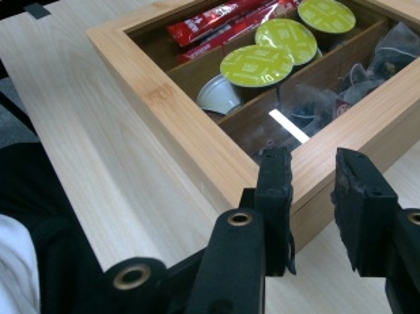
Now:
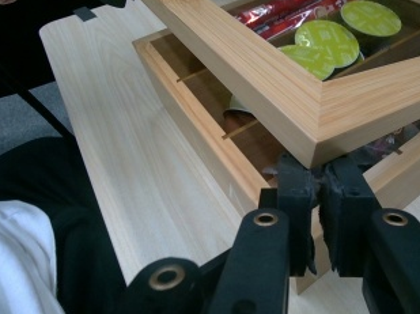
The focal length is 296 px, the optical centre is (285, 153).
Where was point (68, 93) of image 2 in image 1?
[28, 97]
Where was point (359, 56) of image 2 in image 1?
[317, 53]
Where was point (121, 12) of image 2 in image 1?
[77, 8]
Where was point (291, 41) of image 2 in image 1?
[252, 41]
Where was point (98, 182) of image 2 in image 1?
[71, 187]
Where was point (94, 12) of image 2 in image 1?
[47, 9]
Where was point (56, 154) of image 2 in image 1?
[21, 160]
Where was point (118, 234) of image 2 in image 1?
[96, 235]
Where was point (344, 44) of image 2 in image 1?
[302, 41]
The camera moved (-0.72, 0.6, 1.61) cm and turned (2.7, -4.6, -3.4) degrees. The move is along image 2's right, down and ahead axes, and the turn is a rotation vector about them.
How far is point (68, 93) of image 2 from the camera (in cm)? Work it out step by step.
Same point in image 1: (28, 97)
Lens distortion: small
With the camera's turn undone = (28, 97) rotated by (-2.7, 4.6, 3.4) degrees = (72, 101)
Shift in y = 101 − 93 = 8 px, too small to triangulate
Depth ≈ 33.0 cm
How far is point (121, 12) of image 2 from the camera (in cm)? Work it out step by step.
Same point in image 1: (77, 8)
Lens distortion: small
With the camera's turn undone = (77, 8) rotated by (-2.7, 4.6, 3.4) degrees = (122, 21)
Shift in y = 21 − 12 = 9 px, too small to triangulate
Depth ≈ 44.6 cm
